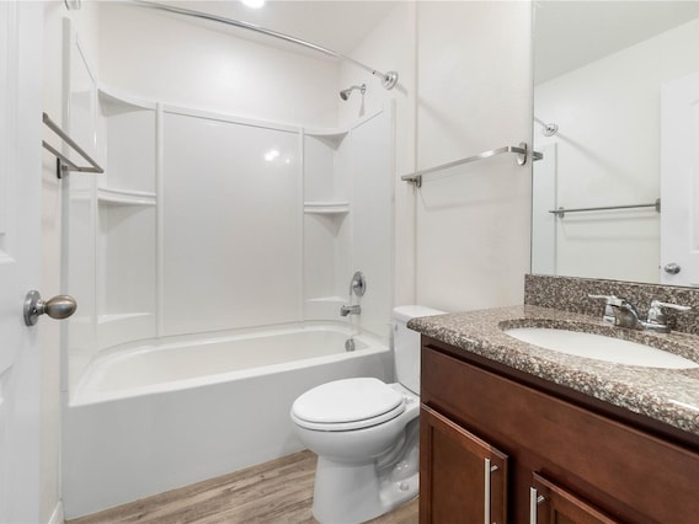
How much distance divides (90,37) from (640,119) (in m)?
2.47

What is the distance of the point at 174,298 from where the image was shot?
2324 millimetres

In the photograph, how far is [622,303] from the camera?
894 millimetres

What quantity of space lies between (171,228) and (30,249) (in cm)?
177

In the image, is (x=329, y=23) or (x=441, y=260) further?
(x=329, y=23)

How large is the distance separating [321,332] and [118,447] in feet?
4.65

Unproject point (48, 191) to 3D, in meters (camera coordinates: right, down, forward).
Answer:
(-1.06, -0.25, 1.28)

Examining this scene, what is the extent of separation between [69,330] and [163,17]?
6.47ft

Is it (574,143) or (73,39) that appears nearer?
(574,143)

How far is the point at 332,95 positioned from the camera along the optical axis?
9.27 feet

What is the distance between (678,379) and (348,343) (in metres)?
1.92

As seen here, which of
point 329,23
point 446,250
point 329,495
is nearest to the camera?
point 329,495

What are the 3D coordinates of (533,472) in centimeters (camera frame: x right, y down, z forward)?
(35, 40, 64)

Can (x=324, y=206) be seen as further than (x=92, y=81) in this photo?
Yes

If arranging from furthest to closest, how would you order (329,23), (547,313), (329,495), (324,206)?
(324,206)
(329,23)
(329,495)
(547,313)

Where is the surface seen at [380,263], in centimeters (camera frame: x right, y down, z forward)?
(20, 1, 217)

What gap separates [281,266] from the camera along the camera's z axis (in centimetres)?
266

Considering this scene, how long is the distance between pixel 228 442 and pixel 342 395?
65 centimetres

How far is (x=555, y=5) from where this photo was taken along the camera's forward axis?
4.02 ft

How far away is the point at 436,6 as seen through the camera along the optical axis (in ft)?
5.90

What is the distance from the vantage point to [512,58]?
54.6 inches

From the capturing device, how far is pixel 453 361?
0.85 metres

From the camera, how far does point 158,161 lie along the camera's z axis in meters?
2.27
